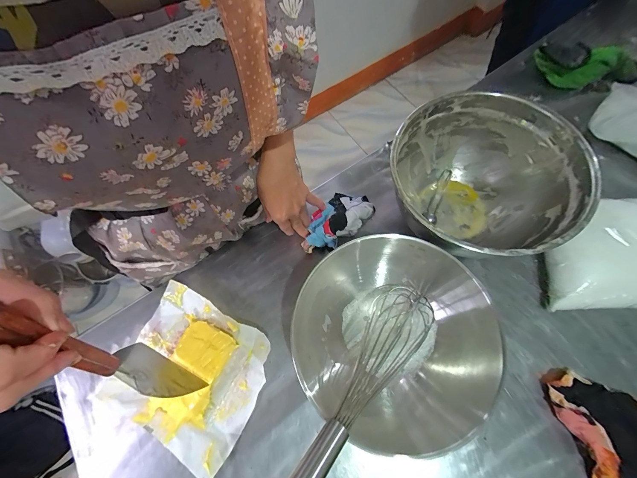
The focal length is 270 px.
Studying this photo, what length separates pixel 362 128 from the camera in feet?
5.532

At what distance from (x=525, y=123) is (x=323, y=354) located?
1.481 feet

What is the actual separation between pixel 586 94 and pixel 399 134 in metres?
0.498

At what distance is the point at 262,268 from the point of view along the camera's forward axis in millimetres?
460

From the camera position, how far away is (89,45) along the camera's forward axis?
140mm

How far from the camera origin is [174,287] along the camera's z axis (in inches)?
16.69

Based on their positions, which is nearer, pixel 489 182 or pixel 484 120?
pixel 484 120

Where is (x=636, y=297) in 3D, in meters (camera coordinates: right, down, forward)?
(0.454, 0.084, 0.383)

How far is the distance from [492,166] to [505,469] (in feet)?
1.446

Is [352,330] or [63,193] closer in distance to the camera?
[63,193]

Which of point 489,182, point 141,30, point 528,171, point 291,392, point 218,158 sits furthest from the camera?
point 489,182

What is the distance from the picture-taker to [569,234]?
31.0 centimetres

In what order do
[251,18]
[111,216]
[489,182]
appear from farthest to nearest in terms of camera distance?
1. [489,182]
2. [111,216]
3. [251,18]

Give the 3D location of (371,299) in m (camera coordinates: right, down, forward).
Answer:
(0.081, 0.093, 0.411)

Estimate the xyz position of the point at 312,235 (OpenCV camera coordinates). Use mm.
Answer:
(-9, -6, 427)

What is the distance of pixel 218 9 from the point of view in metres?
0.158

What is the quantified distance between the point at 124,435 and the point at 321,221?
42.0 cm

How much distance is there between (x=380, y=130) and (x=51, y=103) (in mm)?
1623

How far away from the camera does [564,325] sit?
1.319ft

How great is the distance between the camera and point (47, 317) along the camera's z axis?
172 mm

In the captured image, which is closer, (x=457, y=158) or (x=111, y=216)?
(x=111, y=216)

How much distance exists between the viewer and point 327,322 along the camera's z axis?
394mm

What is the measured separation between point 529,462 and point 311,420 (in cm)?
28.5
